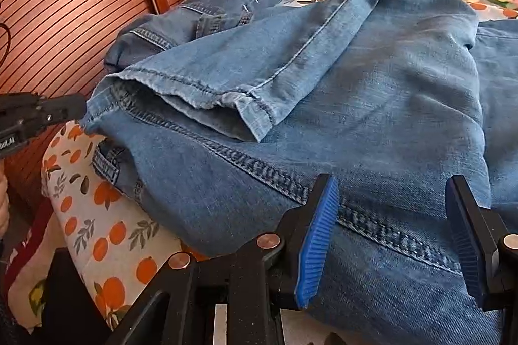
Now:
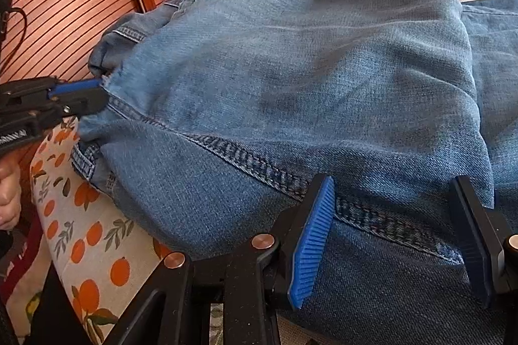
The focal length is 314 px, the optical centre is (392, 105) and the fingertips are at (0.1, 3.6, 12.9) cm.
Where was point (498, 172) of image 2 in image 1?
[498, 191]
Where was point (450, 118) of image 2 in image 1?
[458, 142]
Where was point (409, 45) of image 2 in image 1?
[423, 72]
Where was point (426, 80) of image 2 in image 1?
[437, 106]
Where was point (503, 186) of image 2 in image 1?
[501, 205]
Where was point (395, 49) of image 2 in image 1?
[410, 75]
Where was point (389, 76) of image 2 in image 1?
[403, 100]
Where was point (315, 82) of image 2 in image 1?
[335, 103]
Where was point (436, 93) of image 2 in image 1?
[446, 119]
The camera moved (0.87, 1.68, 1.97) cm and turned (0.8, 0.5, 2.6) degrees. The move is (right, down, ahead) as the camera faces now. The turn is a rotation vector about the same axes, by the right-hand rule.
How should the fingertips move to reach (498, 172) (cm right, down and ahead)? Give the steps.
In image 1: (498, 191)
Lens distortion: too large to triangulate
Estimated depth ≈ 14.1 cm
Right of the camera ≈ 5.1 cm
Down from the camera ≈ 3.2 cm
From the fingertips = (right, down, depth) - fingertips = (5.1, 3.2, 14.1) - (0.1, 3.6, 12.9) = (5.0, -0.4, 1.2) cm
Would closing now pinch that exact spot? maybe
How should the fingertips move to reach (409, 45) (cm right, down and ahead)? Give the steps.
In image 1: (423, 72)
Lens distortion: small
With the camera's turn undone = (423, 72) rotated by (-0.8, -0.5, -2.6) degrees = (419, 75)
Parallax in y = 75 - 45 = 30 px
Pixels from centre = 75 - 105 = -30 px
Depth = (focal length × move down - pixels from centre × move ahead) / parallax = (314 × 1.68 - (-30) × 1.97) / 30 = (527.52 - (-59.1)) / 30 = 586.62 / 30 = 19.6 cm
Right of the camera = (x - centre x) × depth / focal length = (409 - 392) × 19.6 / 314 = 1.1 cm
Down from the camera = (y - centre y) × depth / focal length = (45 - 105) × 19.6 / 314 = -3.7 cm
From the fingertips = (right, down, depth) - fingertips = (1.1, -3.7, 19.6) - (0.1, 3.6, 12.9) = (1.0, -7.3, 6.7) cm
Would closing now pinch that exact spot? no
